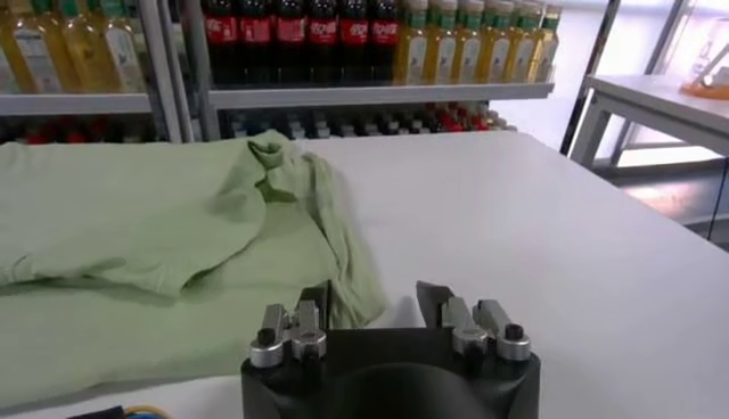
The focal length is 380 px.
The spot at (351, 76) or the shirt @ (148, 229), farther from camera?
the spot at (351, 76)
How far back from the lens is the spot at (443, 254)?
approx. 27.2 centimetres
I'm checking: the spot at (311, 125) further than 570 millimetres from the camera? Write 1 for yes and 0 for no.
1
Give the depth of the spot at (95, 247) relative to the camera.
approx. 24.5 centimetres
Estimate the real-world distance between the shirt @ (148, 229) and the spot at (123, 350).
approx. 10.6 centimetres
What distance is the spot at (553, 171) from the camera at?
approx. 40.2 centimetres
